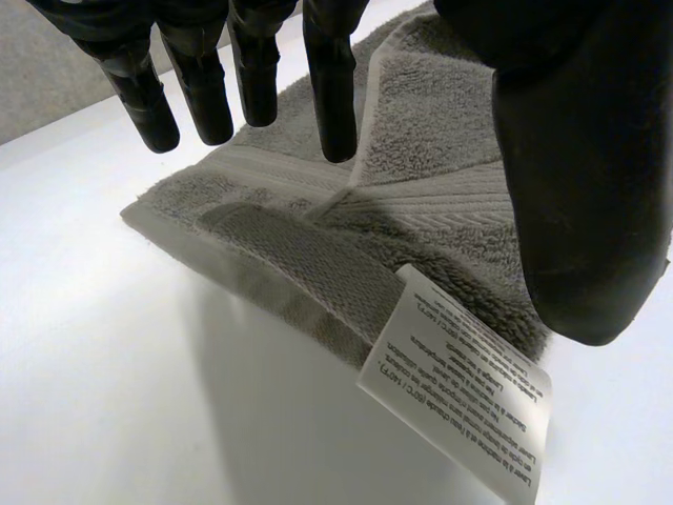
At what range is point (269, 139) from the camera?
32.3cm

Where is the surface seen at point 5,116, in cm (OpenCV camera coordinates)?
(-48.2, -20.3, 59.5)

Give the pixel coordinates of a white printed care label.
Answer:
[462, 405]

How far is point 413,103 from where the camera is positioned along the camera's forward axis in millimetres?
221

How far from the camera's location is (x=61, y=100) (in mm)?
618

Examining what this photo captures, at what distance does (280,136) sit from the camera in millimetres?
321

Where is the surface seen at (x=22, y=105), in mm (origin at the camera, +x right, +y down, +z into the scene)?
(-462, -221, 600)

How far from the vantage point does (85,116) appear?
0.579m

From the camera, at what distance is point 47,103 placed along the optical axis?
613 millimetres

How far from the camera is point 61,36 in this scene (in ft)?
1.912

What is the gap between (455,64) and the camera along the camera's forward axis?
22.9 cm
